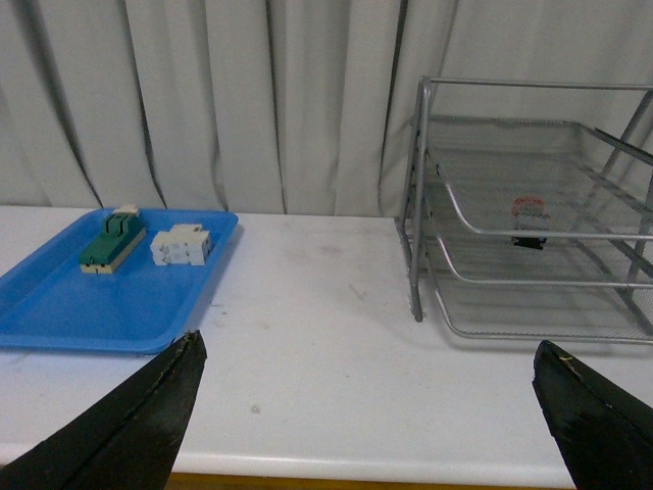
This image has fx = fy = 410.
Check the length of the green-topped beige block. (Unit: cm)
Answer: About 12.0 centimetres.
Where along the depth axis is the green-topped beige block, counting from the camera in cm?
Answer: About 61.3 centimetres.
